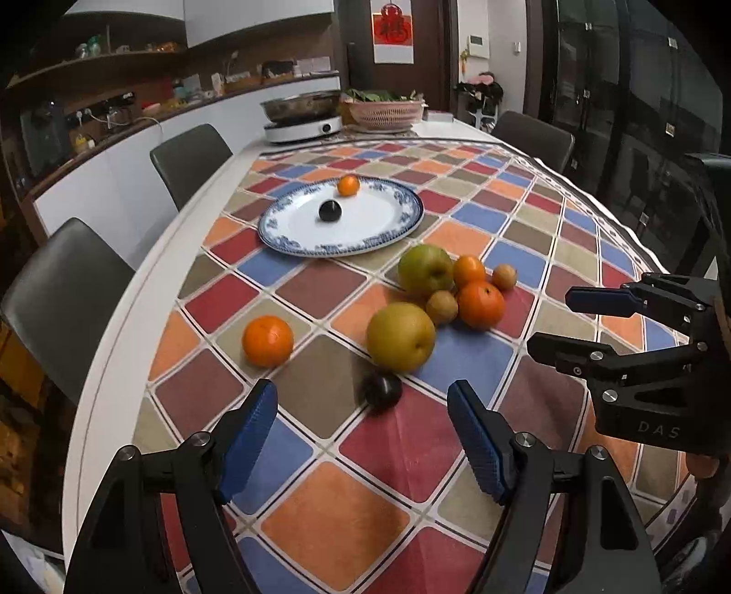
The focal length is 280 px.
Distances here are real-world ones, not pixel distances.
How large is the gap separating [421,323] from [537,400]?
0.359 ft

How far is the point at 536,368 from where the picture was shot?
7.53 inches

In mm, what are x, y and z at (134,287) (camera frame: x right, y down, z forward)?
(-319, -32, 298)

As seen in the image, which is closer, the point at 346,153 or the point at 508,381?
the point at 508,381

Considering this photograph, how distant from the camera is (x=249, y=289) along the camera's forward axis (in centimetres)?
27.3

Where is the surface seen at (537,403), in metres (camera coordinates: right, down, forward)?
(0.130, 0.069, 0.171)

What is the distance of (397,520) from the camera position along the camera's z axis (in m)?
0.13

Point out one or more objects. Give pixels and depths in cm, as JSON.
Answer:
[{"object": "pink basket", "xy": [386, 113], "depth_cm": 64.1}, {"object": "counter", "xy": [137, 293], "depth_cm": 29.3}, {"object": "green apple", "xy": [425, 270], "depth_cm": 22.1}, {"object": "checked cloth", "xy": [357, 494], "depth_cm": 14.4}, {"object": "blue-rimmed plate", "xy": [366, 238], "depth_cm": 30.8}, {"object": "dark plum", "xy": [383, 389], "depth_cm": 17.1}]

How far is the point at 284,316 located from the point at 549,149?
0.85 m

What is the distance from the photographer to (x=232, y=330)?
0.24m

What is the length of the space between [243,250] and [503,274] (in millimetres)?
297

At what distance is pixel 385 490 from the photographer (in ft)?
0.47

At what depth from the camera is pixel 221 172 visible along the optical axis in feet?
1.99

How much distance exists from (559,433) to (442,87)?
2624 millimetres

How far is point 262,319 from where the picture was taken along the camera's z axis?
0.20 m

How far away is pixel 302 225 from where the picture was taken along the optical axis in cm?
34.6

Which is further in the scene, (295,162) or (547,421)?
(295,162)

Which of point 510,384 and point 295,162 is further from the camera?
point 295,162
